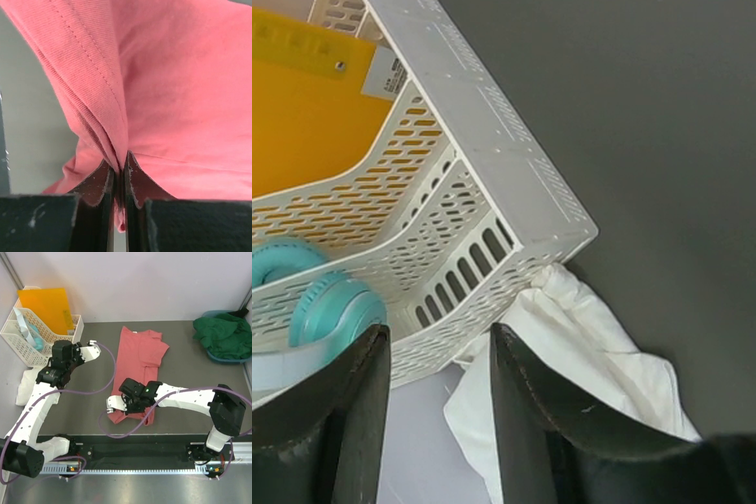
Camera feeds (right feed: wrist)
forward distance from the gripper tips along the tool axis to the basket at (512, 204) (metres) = 0.177
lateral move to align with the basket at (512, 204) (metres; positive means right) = 0.051
